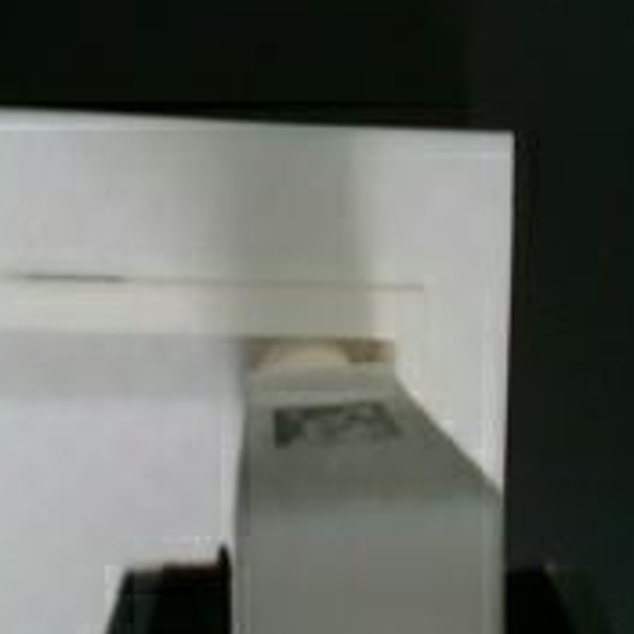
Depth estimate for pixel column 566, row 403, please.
168 mm
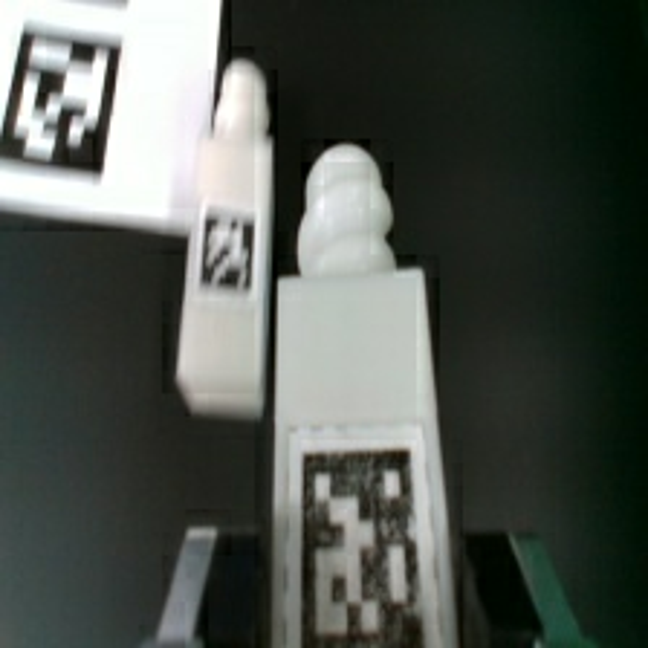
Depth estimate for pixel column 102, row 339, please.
193 mm
